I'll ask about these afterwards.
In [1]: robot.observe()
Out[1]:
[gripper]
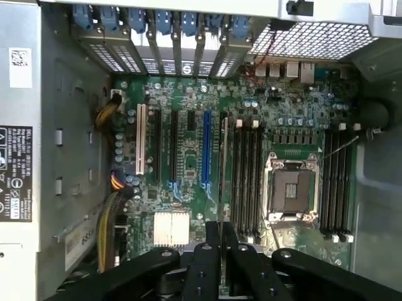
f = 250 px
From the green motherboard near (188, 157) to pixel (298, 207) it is 16.1 cm.
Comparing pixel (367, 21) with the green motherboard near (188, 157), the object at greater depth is the green motherboard near (188, 157).
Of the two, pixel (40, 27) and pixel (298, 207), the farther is pixel (298, 207).
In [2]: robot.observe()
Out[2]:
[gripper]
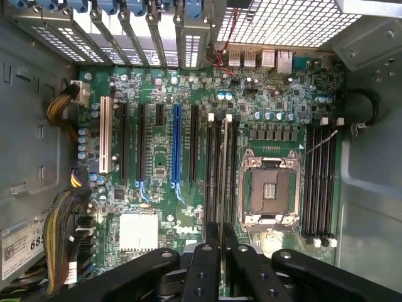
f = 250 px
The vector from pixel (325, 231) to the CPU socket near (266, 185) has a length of 9.6 cm.
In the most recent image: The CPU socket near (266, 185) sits 30.4 cm from the camera.
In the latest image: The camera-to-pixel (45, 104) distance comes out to 23.3 cm.
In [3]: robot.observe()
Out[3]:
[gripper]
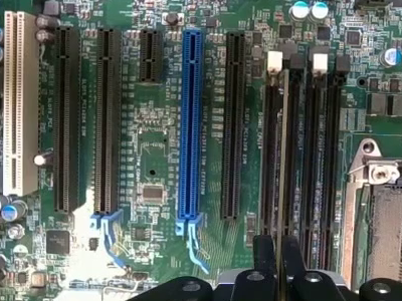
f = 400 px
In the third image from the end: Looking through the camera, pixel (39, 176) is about 16.4 cm away.
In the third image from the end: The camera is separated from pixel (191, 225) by 32.2 cm.
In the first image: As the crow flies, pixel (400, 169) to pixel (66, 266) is 35.0 cm.
